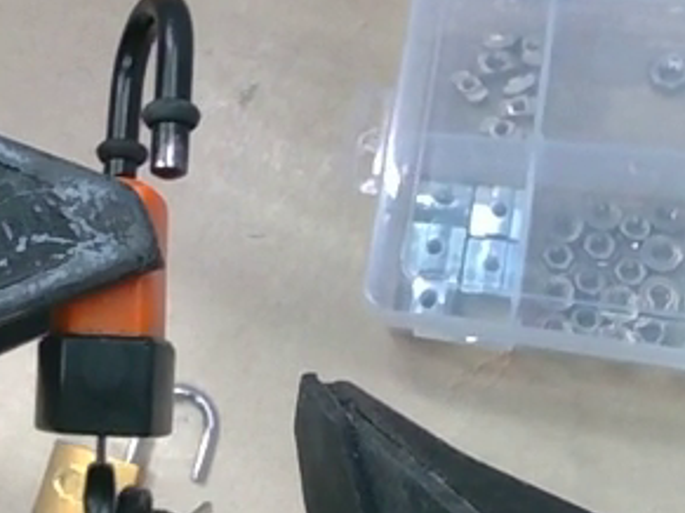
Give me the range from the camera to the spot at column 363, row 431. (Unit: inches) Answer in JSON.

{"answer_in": 4.6}

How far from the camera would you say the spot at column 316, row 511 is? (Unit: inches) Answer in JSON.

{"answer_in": 5.5}

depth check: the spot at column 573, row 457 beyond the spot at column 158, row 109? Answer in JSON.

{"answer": true}

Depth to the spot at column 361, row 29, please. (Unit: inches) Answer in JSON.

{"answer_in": 17.1}

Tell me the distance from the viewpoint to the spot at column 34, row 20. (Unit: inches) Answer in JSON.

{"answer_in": 18.2}

